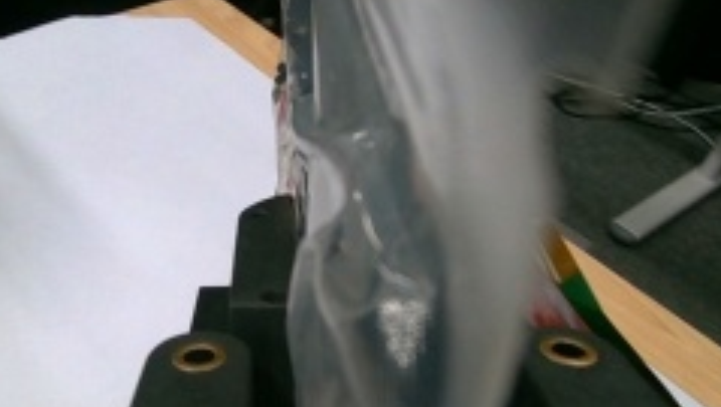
1. Determine the distance from the spot at pixel (x=254, y=40) to the spot at pixel (x=43, y=137). (in metres)
About 0.264 m
2. Give an estimate of the distance between the spot at pixel (x=707, y=206) and the spot at pixel (x=625, y=254). (in metres)
About 0.317 m
3. When you look at this picture and think about how far things are from the camera, which would you say is nearer, the spot at pixel (x=707, y=206) or the spot at pixel (x=128, y=318)?
The spot at pixel (x=128, y=318)
4. I want to know how far the spot at pixel (x=254, y=40) is from the camera. (in metres)
About 0.709 m
5. Which object, the spot at pixel (x=625, y=254) or the spot at pixel (x=565, y=351), has more distance to the camera?
The spot at pixel (x=625, y=254)
6. Of the spot at pixel (x=43, y=137) and the spot at pixel (x=710, y=94), which is a longer way from the camera?
The spot at pixel (x=710, y=94)
